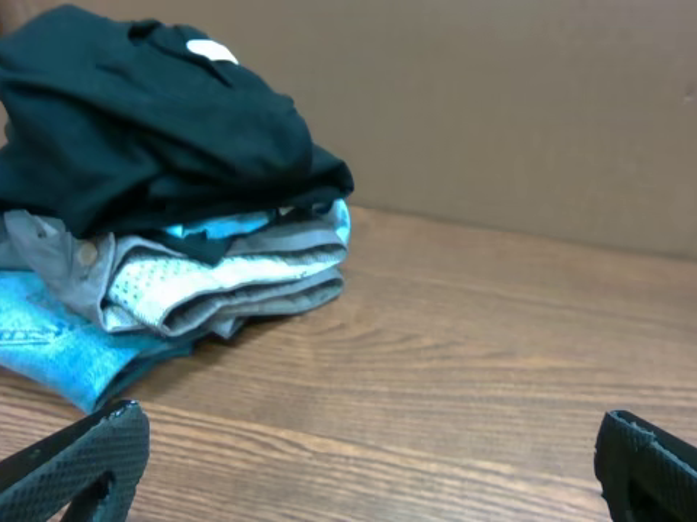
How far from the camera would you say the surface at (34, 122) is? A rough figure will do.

Around 0.27 m.

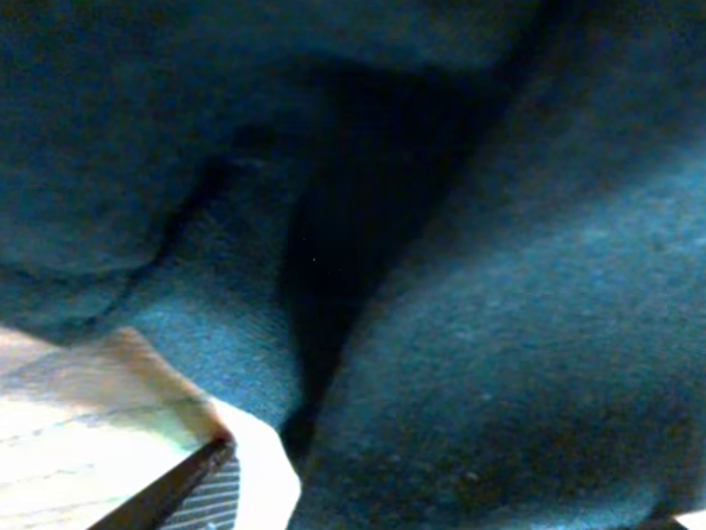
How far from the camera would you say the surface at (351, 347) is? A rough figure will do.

Around 0.07 m.

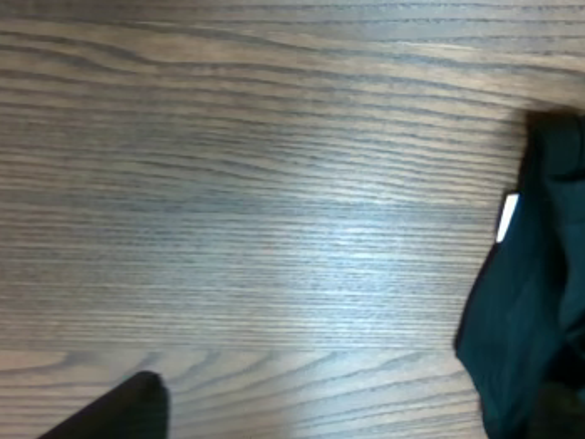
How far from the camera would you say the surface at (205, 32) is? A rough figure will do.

Around 0.21 m.

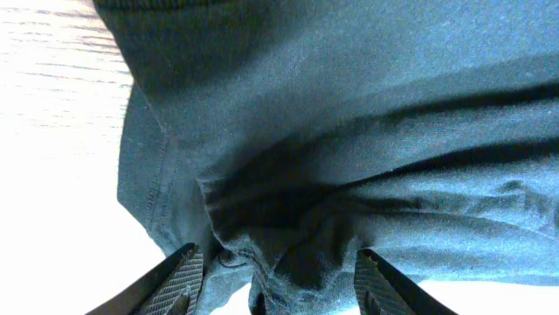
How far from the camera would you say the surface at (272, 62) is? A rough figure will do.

Around 0.10 m.

